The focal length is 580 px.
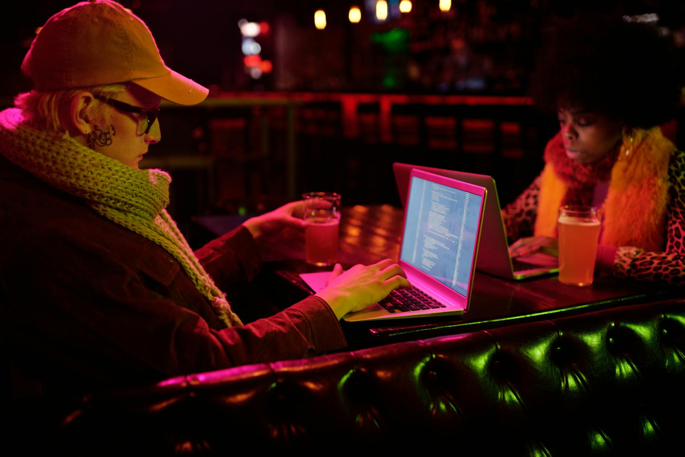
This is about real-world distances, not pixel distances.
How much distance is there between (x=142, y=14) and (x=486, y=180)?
26.7 feet

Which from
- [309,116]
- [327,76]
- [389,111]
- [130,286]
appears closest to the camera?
[130,286]

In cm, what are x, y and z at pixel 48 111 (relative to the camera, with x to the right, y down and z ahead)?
(-59, -23, 117)

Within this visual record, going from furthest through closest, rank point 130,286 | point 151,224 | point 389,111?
point 389,111 > point 151,224 > point 130,286

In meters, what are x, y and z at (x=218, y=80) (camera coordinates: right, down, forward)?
(-2.20, -2.62, 10.38)

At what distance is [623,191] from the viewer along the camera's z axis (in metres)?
2.01

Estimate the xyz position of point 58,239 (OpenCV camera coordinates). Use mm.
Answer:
(-518, 21, 1065)

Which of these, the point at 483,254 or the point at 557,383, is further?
the point at 483,254

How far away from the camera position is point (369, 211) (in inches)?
109

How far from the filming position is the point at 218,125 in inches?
292

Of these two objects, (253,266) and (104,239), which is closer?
(104,239)

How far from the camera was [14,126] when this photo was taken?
1.17 meters

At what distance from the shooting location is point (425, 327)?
134 cm

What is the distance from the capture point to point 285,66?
45.1ft

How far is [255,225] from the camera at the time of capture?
6.32 feet

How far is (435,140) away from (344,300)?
5085 mm

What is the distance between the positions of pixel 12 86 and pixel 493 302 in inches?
343

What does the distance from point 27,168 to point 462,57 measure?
7842mm

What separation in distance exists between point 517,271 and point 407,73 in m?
8.62

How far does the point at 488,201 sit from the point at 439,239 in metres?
0.17

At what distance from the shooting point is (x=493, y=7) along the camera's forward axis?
23.7 ft

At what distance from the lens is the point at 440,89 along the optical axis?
6.49m

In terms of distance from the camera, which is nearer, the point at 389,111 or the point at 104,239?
the point at 104,239
